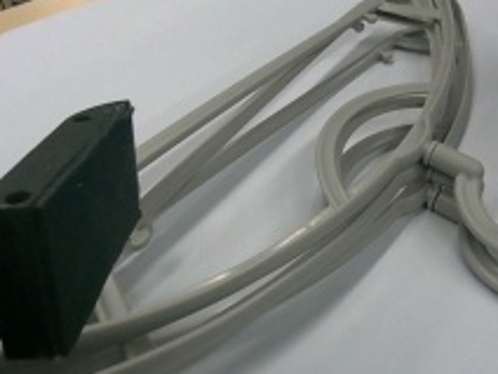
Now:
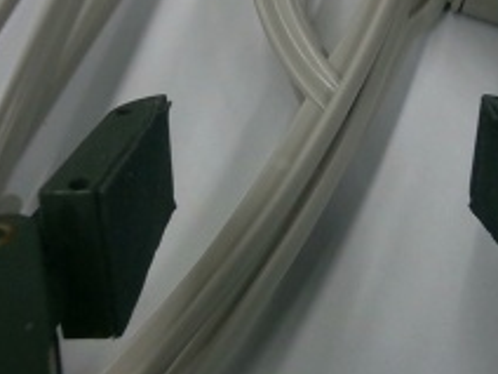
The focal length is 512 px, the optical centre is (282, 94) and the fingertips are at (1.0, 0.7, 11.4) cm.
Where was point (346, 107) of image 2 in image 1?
[350, 218]
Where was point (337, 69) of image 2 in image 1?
[349, 194]
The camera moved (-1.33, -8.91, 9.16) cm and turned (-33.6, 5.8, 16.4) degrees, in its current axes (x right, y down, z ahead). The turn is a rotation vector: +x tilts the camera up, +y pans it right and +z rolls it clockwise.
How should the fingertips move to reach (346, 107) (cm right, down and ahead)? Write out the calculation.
Same point in image 1: (350, 218)
Lens distortion: small
Without the rotation = (350, 218) rotated by (33.6, -5.8, -16.4) degrees = (287, -106)
Shift in y = -106 - 107 = -213 px
Pixels from centre = -106 - 94 = -200 px
Depth = (focal length * move down - pixels from centre * move ahead) / shift = (512 * (-8.91) - (-200) * 9.16) / (-213) = (-4561.92 - (-1832)) / (-213) = -2729.92 / (-213) = 12.8 cm
Right of the camera = (x - centre x) * depth / focal length = (346 - 282) * 12.8 / 512 = 1.6 cm
Down from the camera = (y - centre y) * depth / focal length = (107 - 94) * 12.8 / 512 = 0.3 cm
From the fingertips = (right, down, depth) - fingertips = (1.6, 0.3, 12.8) - (1.0, 0.7, 11.4) = (0.6, -0.4, 1.4) cm
Between the fingers? no
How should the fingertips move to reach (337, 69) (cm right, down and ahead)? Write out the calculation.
Same point in image 1: (349, 194)
Lens distortion: small
Without the rotation = (349, 194) rotated by (33.6, -5.8, -16.4) degrees = (280, -132)
Shift in y = -132 - 69 = -201 px
Pixels from centre = -132 - 94 = -226 px
Depth = (focal length * move down - pixels from centre * move ahead) / shift = (512 * (-8.91) - (-226) * 9.16) / (-201) = (-4561.92 - (-2070.16)) / (-201) = -2491.76 / (-201) = 12.4 cm
Right of the camera = (x - centre x) * depth / focal length = (337 - 282) * 12.4 / 512 = 1.3 cm
Down from the camera = (y - centre y) * depth / focal length = (69 - 94) * 12.4 / 512 = -0.6 cm
From the fingertips = (right, down, depth) - fingertips = (1.3, -0.6, 12.4) - (1.0, 0.7, 11.4) = (0.3, -1.3, 1.0) cm
Between the fingers? maybe
